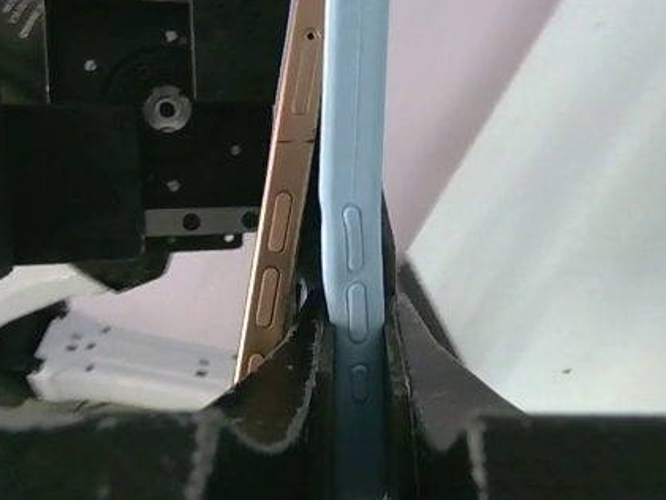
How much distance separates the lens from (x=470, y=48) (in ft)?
2.420

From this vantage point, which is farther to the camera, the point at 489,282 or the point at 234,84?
the point at 489,282

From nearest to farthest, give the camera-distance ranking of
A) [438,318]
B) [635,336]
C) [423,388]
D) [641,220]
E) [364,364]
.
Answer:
[423,388] → [364,364] → [635,336] → [641,220] → [438,318]

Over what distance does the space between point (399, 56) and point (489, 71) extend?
0.116 metres

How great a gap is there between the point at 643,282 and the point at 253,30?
31.6cm

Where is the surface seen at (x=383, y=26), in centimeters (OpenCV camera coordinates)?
(0.8, -3.6, 9.9)

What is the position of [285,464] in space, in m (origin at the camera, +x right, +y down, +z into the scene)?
(-0.004, 0.019, 0.057)

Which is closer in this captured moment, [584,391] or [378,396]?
[378,396]

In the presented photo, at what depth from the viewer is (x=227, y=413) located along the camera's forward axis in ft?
0.260

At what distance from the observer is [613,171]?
18.51 inches

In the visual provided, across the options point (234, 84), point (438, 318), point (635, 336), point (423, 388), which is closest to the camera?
point (423, 388)

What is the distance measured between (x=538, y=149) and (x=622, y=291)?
215 mm

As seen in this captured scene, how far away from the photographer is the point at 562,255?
0.492 m

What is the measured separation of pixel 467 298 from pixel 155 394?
0.301 meters

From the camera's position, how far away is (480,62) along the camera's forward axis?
74.6 cm

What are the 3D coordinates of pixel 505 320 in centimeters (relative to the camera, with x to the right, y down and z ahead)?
(15.1, 6.1, 53.3)

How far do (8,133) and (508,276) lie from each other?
449 mm

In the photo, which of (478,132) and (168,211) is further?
(478,132)

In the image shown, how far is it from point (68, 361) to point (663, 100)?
1.624 feet

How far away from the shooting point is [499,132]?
67.9cm

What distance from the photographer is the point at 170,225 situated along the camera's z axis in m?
0.218

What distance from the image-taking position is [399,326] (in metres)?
0.114

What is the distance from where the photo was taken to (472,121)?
0.778m
